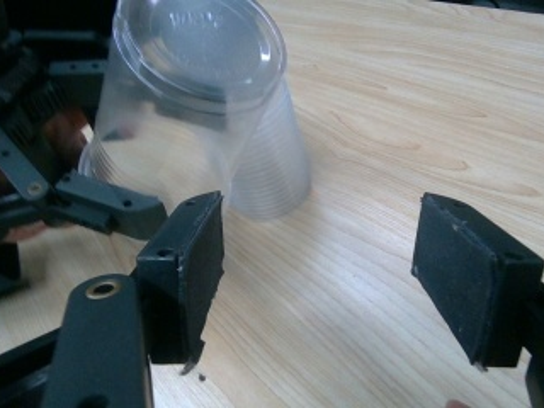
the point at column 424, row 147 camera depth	30.2 centimetres.
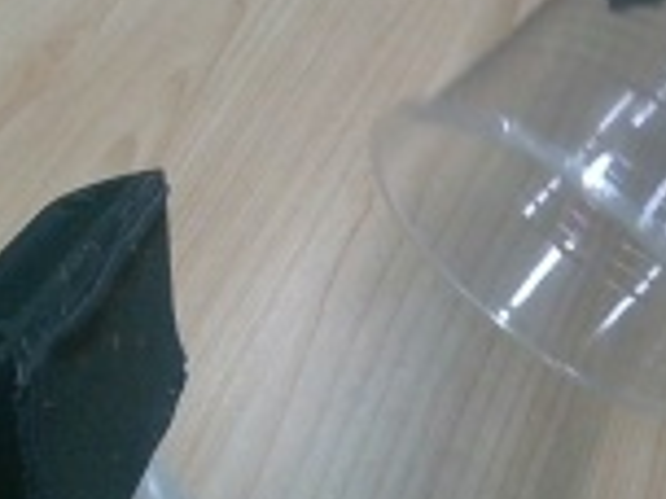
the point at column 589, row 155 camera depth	13.1 centimetres.
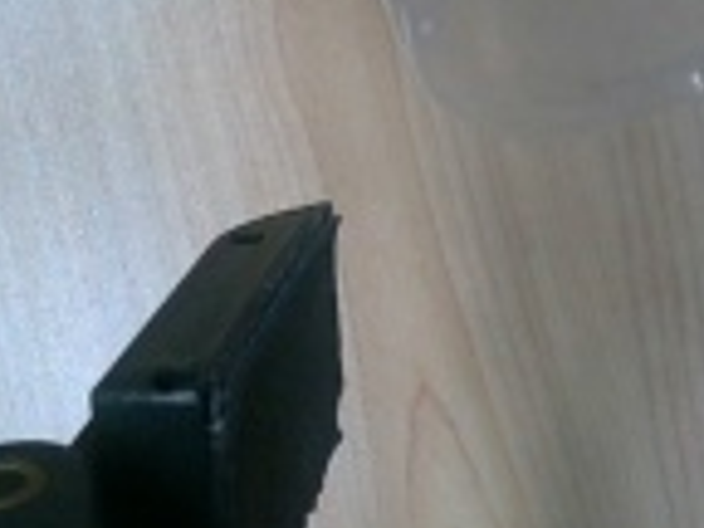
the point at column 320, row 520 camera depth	22.2 centimetres.
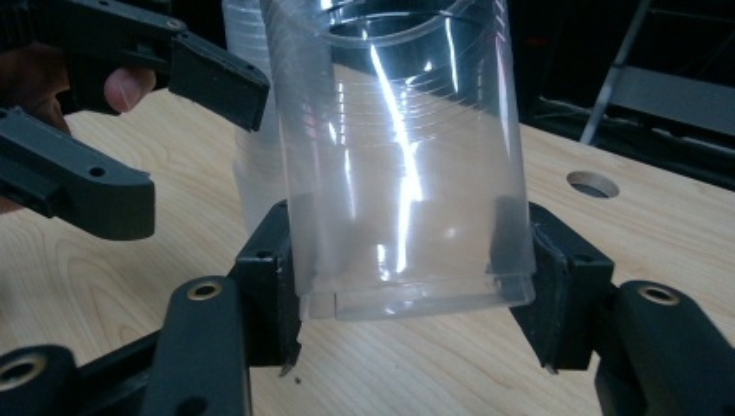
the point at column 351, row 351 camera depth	23.2 centimetres.
